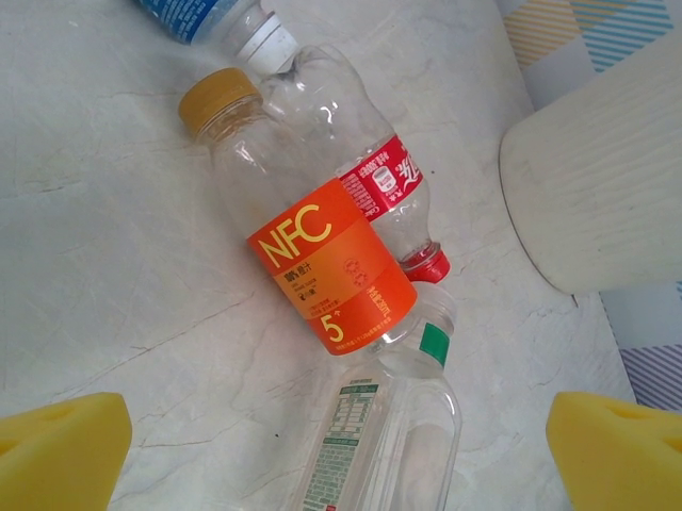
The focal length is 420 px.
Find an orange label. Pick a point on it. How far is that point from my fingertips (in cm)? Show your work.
Where the fingertips would meet: pixel (338, 415), depth ≈ 9.3 cm
Orange label: pixel (330, 266), depth ≈ 19.2 cm
Ahead = object depth - fingertip depth = 19.2 - 9.3 = 9.9 cm
Right of the fingertips ≈ -0.3 cm
Down from the fingertips ≈ -3.1 cm
Distance = √(ahead² + right² + down²) = √(9.9² + (-0.3)² + (-3.1)²) = 10.4 cm
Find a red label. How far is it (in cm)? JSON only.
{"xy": [389, 181], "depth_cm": 23.1}
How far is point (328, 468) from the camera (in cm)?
19.5
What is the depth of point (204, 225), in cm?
21.7
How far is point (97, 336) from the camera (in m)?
0.17
